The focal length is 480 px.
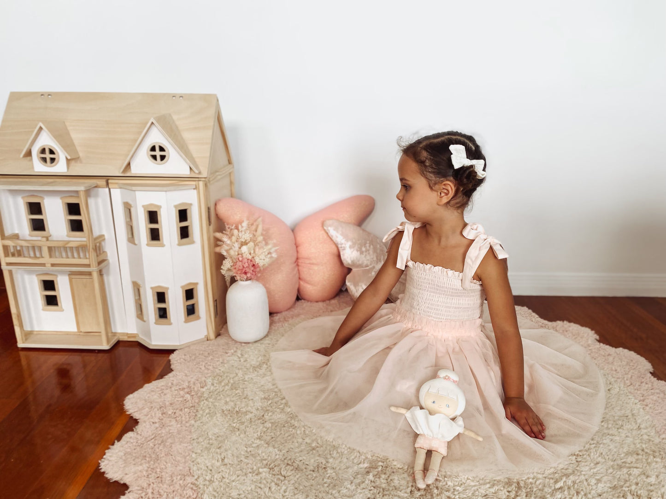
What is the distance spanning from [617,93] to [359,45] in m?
1.06

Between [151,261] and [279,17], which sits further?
[279,17]

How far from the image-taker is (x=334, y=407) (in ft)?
4.10

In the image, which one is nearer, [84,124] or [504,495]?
[504,495]

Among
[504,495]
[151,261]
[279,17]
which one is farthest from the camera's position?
[279,17]

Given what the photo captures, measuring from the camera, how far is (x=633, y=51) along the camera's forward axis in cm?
191

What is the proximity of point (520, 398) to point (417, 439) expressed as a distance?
0.33 m

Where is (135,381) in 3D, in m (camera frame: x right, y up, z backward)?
(-0.60, -0.40, -1.45)

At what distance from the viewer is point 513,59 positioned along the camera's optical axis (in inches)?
75.3

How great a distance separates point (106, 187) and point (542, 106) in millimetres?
1683

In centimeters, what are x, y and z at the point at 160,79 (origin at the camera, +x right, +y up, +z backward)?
(-69, 68, -193)

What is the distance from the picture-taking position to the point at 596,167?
2.04m

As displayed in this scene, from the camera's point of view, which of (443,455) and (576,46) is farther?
(576,46)

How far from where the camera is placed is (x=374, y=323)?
147cm

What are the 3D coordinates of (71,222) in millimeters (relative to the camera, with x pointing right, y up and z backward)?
(-859, 90, -1584)

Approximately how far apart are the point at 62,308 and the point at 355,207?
1135 millimetres

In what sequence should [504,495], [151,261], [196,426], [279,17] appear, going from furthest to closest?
[279,17], [151,261], [196,426], [504,495]

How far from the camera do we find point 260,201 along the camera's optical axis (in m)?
2.09

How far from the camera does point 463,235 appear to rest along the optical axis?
1306mm

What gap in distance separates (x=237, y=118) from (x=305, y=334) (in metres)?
0.95

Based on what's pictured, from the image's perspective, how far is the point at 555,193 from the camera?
2.07m

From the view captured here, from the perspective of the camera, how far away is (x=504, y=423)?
113 centimetres

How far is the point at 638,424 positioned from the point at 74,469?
1.40 metres
